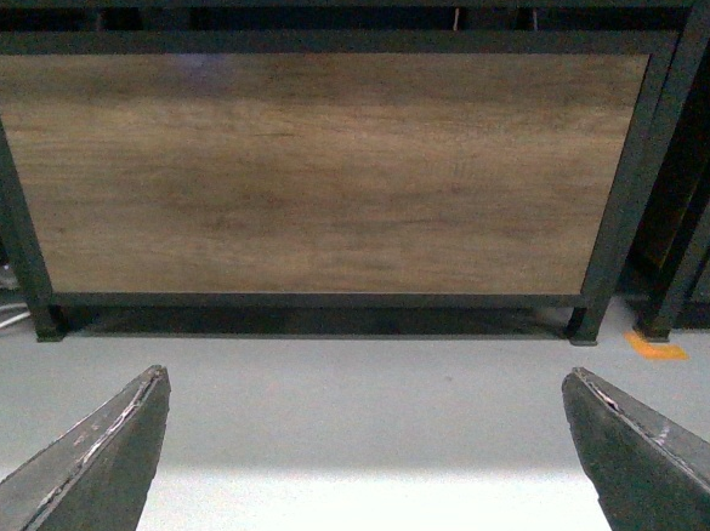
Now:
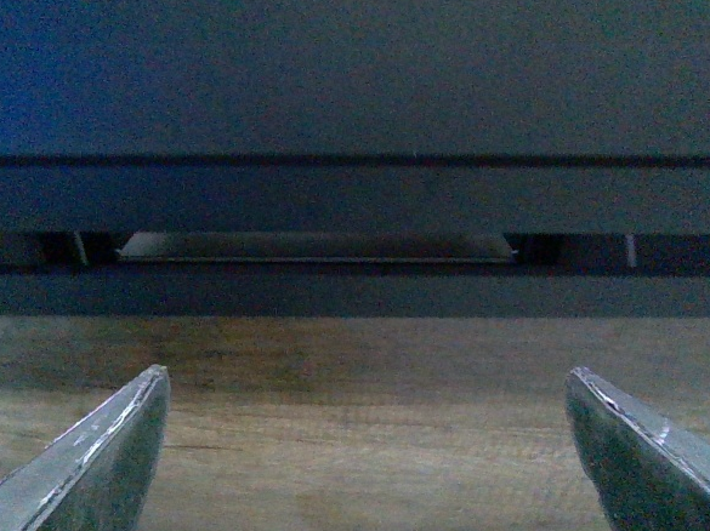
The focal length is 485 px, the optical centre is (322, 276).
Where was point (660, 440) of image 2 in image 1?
on the gripper
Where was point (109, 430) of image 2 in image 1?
on the gripper
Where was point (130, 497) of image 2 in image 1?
on the gripper
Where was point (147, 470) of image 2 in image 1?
on the gripper
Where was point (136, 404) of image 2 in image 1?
on the gripper
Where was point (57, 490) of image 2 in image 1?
on the gripper
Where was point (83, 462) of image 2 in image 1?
on the gripper
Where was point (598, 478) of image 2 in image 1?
on the gripper
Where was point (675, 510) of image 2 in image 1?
on the gripper
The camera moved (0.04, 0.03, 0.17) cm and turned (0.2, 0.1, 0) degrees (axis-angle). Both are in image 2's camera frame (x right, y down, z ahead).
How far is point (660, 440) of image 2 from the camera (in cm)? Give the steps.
In image 1: it moves with the camera, so can't triangulate
Depth by eye ≈ 7.6 cm
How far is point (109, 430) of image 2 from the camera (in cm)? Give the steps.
In image 1: it moves with the camera, so can't triangulate
Depth by eye ≈ 7.7 cm
